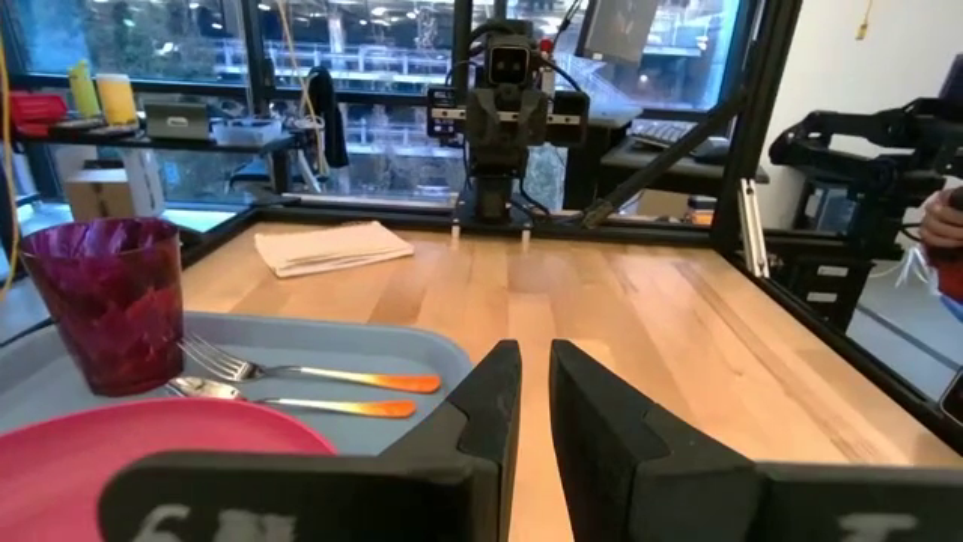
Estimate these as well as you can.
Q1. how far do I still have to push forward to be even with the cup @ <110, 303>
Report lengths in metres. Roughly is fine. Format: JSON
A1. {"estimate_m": 0.21}

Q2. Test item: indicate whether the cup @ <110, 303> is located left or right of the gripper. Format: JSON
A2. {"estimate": "left"}

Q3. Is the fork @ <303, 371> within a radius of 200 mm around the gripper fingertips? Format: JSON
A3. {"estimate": false}

